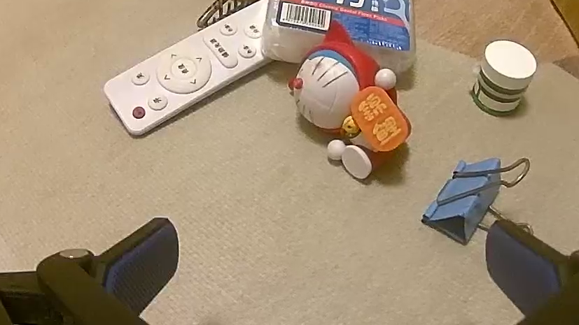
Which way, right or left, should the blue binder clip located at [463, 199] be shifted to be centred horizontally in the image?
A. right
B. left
B
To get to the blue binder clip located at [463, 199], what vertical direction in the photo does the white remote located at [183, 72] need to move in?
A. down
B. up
A
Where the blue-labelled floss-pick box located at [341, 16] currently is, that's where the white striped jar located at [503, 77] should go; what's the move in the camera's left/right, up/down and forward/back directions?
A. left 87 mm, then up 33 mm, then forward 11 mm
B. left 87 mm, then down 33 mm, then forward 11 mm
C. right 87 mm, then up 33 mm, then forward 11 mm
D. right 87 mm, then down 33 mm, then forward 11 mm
A
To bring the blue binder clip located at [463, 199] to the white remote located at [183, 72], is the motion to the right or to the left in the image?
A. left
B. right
A
